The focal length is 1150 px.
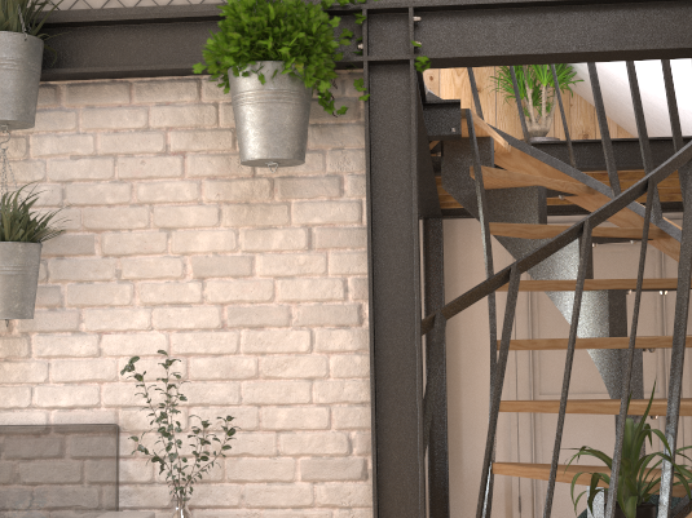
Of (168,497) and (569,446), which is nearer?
(168,497)

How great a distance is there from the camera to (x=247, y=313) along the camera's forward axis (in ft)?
10.5

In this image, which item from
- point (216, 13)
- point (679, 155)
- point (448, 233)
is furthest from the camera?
point (448, 233)

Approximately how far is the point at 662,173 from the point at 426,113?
1267mm

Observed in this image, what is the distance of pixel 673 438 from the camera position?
11.2ft

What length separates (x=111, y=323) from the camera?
3239 millimetres

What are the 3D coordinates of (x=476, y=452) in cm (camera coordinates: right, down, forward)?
(89, 133, 778)

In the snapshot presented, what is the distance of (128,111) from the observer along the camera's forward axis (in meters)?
3.27

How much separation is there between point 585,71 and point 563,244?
13.5ft

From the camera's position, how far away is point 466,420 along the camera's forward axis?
307 inches

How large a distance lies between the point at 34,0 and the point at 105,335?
94cm

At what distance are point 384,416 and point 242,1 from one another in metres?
1.15

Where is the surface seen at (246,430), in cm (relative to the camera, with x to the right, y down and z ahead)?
(-28, 48, 318)

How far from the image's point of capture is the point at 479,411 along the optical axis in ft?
25.6

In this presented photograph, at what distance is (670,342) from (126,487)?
2.10m

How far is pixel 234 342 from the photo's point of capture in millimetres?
3201

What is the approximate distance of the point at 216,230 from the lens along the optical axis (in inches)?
127

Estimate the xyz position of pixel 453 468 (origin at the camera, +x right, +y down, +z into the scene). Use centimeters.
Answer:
(73, 143, 779)

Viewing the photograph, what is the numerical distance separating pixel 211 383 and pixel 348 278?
483 millimetres

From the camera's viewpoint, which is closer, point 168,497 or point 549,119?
point 168,497

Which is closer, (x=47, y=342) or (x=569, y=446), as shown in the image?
(x=47, y=342)

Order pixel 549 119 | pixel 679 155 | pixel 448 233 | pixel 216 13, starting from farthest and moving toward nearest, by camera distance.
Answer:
1. pixel 448 233
2. pixel 549 119
3. pixel 679 155
4. pixel 216 13

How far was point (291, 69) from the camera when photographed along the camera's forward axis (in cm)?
296
